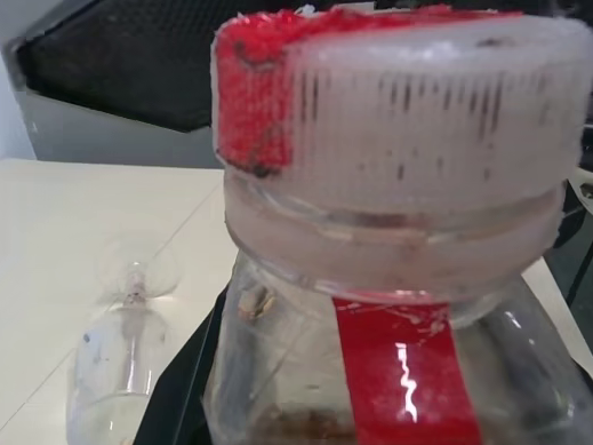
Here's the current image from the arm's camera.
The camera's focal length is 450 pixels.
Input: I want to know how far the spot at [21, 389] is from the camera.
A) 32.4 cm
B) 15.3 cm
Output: A
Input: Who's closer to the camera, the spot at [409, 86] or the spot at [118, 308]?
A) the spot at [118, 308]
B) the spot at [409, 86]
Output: B
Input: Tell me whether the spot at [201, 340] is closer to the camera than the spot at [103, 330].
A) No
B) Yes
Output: B
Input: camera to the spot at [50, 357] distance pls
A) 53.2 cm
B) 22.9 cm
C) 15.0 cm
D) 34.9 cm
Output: D
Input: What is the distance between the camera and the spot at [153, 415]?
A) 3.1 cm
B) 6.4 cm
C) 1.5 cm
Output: B
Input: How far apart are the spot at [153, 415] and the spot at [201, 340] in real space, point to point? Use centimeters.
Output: 1.4 cm.
